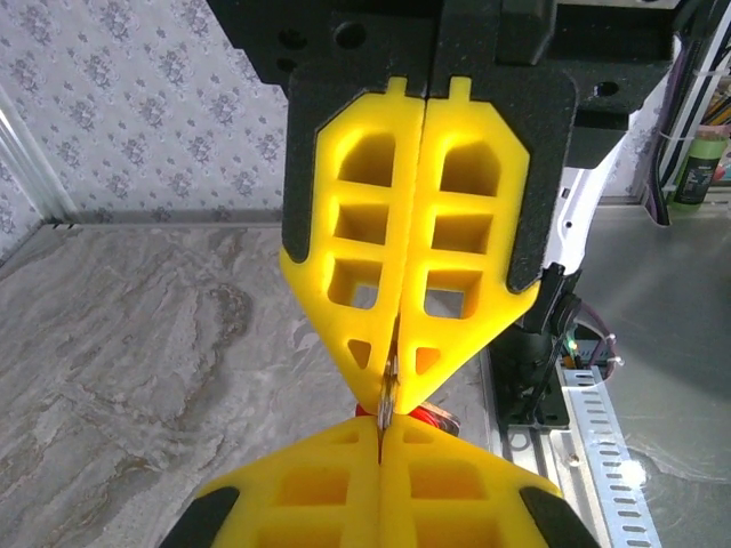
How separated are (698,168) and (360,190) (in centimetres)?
74.5

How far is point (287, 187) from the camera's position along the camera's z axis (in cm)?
8.7

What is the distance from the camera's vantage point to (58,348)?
561 mm

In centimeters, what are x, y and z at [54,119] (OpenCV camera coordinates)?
(-50.9, -25.0, 71.2)

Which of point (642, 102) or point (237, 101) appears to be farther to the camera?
point (237, 101)

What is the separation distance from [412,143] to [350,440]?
0.180 ft

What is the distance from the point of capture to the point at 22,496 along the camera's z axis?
1.401ft

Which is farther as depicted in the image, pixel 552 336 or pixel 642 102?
pixel 552 336

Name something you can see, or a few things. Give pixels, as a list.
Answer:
- thin silvery metal keyring (388, 396)

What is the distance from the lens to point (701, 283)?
0.574 m

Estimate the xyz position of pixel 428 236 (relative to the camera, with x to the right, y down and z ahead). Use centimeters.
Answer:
(1.1, -0.7, 8.4)

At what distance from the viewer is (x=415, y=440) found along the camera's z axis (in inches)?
3.15

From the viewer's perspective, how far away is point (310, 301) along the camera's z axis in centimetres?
8.9

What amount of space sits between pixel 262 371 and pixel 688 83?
655mm

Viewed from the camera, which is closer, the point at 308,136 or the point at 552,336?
the point at 308,136

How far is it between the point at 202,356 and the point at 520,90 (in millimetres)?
530

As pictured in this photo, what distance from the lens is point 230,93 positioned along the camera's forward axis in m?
0.665

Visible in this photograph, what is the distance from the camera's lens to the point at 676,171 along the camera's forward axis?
65.7 cm
